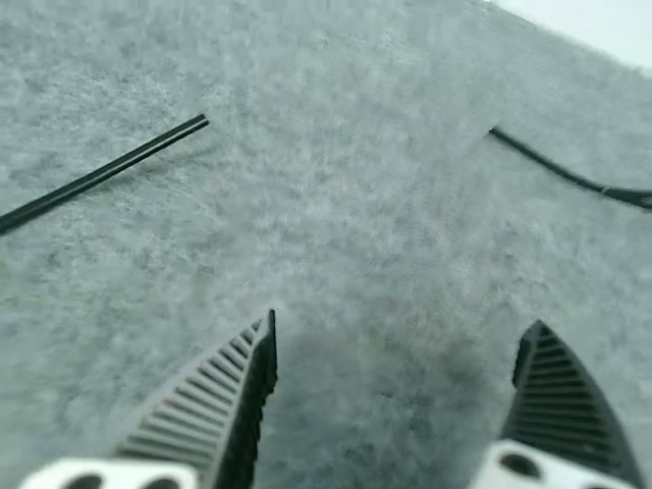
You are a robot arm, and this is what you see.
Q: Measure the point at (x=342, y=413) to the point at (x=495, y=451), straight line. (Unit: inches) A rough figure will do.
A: 3 inches
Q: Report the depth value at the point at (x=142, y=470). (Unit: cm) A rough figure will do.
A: 7 centimeters, roughly.
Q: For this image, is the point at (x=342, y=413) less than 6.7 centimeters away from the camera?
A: no
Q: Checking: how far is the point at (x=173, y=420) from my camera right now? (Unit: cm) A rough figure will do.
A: About 9 centimeters.
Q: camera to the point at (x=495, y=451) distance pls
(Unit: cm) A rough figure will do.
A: The camera is 7 centimeters from the point at (x=495, y=451).
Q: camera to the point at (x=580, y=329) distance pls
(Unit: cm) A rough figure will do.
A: Maybe 18 centimeters.
